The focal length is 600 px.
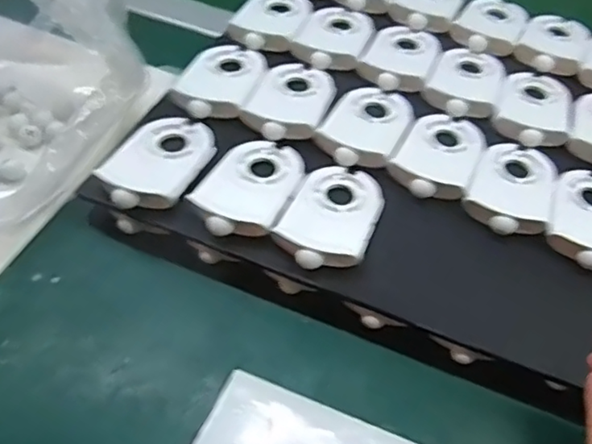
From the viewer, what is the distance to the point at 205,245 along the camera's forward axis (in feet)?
1.351

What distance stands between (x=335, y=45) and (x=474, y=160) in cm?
15.8

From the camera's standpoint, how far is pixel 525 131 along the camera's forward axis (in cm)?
43.8

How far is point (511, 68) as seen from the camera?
496mm

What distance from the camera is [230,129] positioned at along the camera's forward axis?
462 mm

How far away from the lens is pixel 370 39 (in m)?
0.516

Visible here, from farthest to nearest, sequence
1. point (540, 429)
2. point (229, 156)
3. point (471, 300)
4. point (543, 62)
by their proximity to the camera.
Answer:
point (543, 62) > point (229, 156) > point (471, 300) > point (540, 429)

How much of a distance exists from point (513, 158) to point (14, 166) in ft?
1.219

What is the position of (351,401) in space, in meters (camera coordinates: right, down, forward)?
(0.035, 0.111, 0.371)

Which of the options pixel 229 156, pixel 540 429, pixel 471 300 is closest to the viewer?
pixel 540 429

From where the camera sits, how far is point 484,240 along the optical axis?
40.4 cm

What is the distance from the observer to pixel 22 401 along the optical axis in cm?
37.4

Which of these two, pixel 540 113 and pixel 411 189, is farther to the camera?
pixel 540 113

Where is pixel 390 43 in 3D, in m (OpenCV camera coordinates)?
(0.082, -0.154, 0.512)

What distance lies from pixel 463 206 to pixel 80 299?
0.268m

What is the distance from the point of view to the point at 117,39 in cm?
45.1

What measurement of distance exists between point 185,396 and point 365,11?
0.365 metres

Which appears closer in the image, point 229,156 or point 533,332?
point 533,332

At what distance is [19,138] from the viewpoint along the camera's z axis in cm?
49.6

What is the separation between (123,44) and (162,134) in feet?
0.232

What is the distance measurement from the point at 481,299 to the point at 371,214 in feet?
0.305

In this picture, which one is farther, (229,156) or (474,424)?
(229,156)

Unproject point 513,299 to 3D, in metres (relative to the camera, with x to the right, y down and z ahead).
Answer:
(0.145, 0.051, 0.387)
